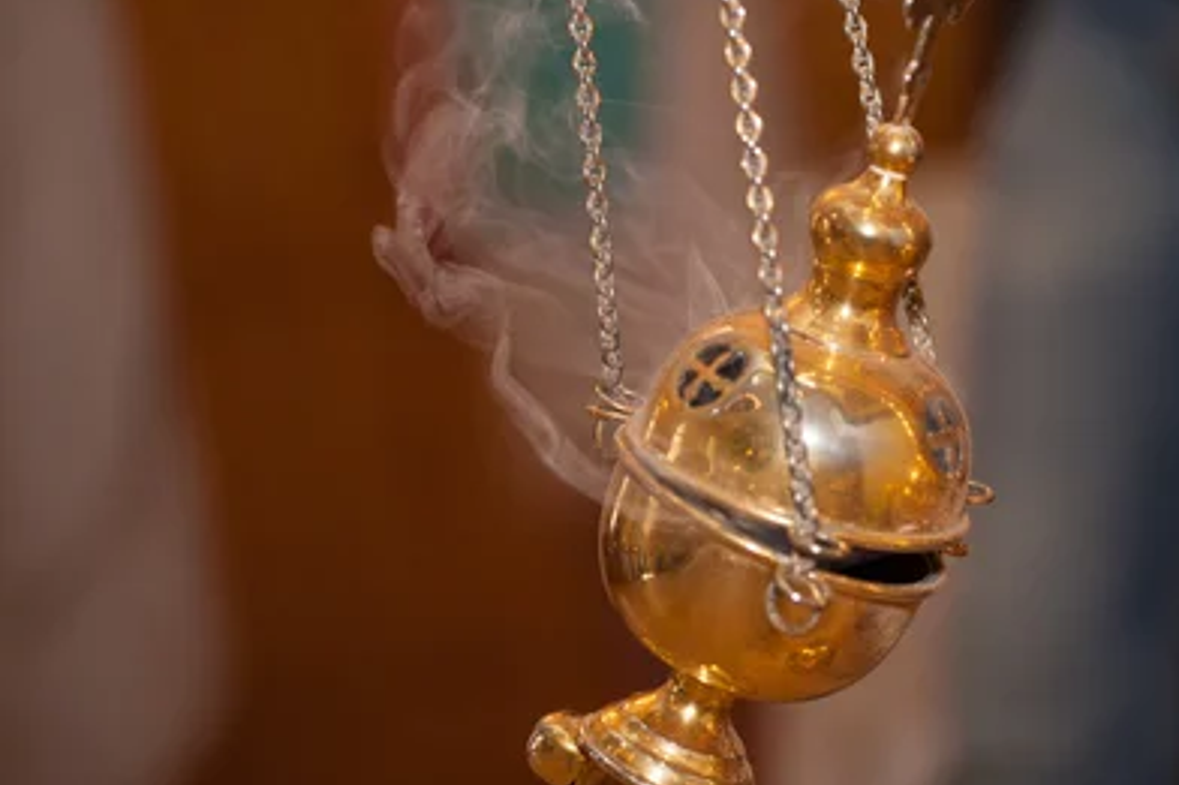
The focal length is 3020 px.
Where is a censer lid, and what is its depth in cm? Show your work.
Pixel: (837, 380)
Edge pixels: (780, 524), (909, 127)
Span in pixels = √((909 - 780)² + (524 - 127)²) = 417 px
Actual span ≈ 11.6 cm
Depth = focal length · actual span / span in pixels = 3020 · 11.6 / 417 = 84.0 cm
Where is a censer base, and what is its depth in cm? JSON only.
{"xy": [657, 771], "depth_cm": 84.7}
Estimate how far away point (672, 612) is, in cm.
83.5
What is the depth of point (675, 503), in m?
0.831
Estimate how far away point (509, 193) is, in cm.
112.0
